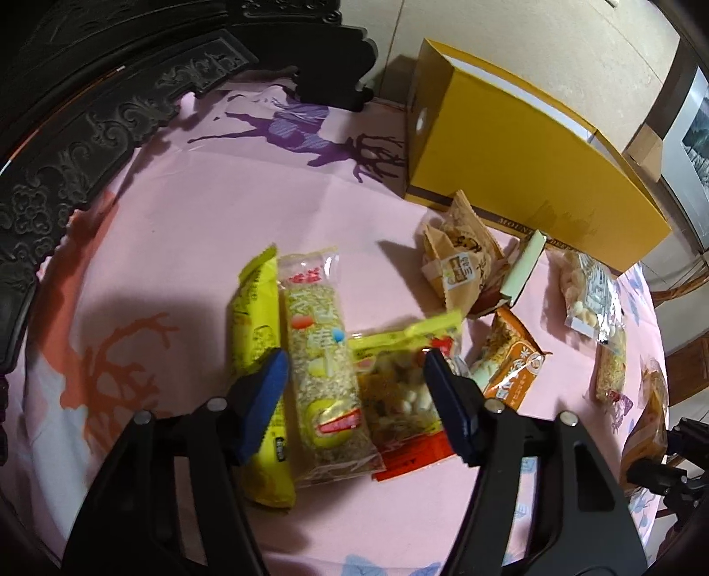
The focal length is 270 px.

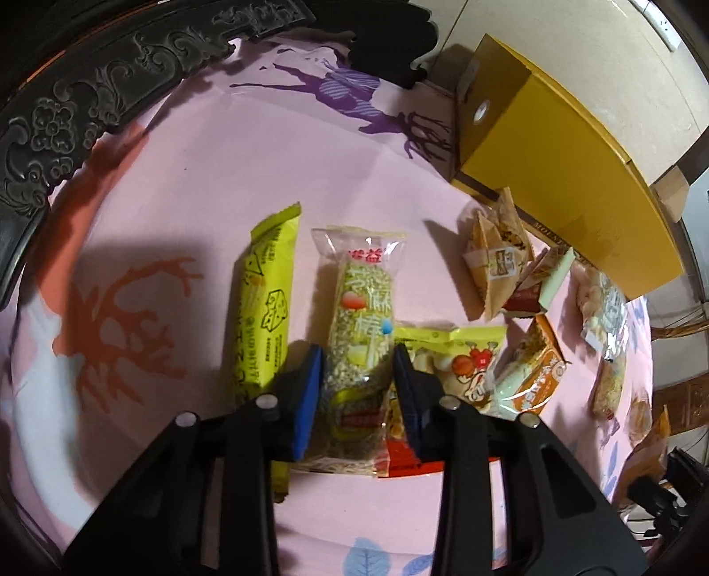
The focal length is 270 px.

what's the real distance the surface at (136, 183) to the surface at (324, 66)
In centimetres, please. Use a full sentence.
The vector from the surface at (136, 183) to the surface at (324, 66) has a length of 24.8 cm.
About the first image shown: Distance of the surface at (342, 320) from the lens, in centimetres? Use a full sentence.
The surface at (342, 320) appears at a camera distance of 13.3 cm.
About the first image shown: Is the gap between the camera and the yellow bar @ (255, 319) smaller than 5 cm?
no
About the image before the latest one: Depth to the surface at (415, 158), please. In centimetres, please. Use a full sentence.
The surface at (415, 158) is at a depth of 20.1 cm.
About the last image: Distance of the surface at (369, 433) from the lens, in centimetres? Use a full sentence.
Judging by eye, the surface at (369, 433) is 9.9 cm from the camera.
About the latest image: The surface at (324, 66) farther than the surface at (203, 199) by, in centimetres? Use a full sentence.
The depth gap between the surface at (203, 199) and the farther surface at (324, 66) is 10.2 cm.
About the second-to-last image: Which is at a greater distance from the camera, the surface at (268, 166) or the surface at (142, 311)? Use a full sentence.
Of the surface at (268, 166) and the surface at (142, 311), the one sitting further away is the surface at (268, 166).
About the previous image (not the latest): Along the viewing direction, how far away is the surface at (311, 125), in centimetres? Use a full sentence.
From the lens, the surface at (311, 125) is about 25.8 cm away.
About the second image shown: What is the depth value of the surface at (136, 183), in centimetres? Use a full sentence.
The depth of the surface at (136, 183) is 13.0 cm.
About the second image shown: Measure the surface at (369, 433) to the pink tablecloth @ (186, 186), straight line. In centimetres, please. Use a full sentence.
The actual distance between the surface at (369, 433) and the pink tablecloth @ (186, 186) is close to 17.5 cm.
